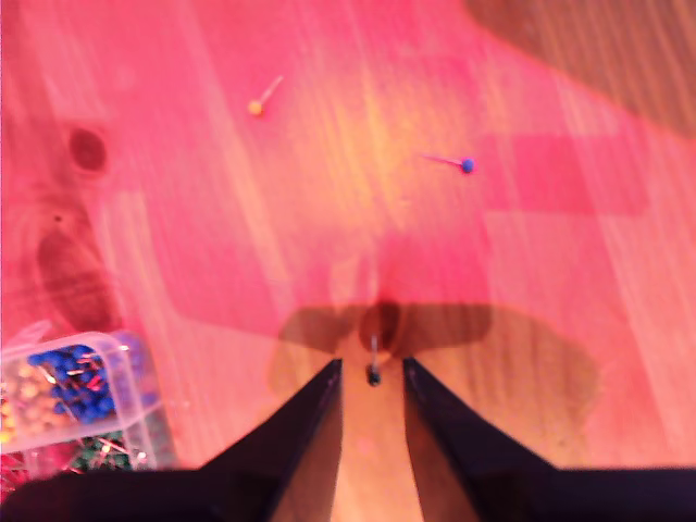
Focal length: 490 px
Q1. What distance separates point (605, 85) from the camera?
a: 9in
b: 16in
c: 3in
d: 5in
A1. d

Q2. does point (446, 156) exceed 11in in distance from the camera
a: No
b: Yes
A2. a

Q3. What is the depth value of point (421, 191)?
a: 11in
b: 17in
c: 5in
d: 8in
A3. c

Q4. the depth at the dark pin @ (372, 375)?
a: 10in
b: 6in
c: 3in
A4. b

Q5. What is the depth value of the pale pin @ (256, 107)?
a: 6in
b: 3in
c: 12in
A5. a

